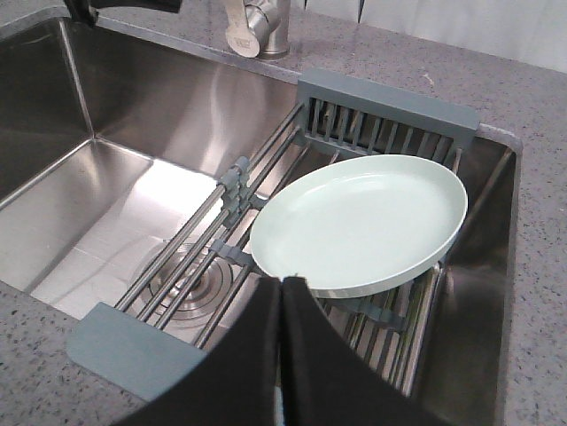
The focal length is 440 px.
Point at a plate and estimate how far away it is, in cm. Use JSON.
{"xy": [363, 224], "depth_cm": 38.5}
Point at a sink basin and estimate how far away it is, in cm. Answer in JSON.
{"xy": [122, 128], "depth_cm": 65.3}
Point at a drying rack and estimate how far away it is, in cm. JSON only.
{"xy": [343, 117], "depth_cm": 48.7}
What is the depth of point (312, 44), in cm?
55.1
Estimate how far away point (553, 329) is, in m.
0.265
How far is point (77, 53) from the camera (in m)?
0.592
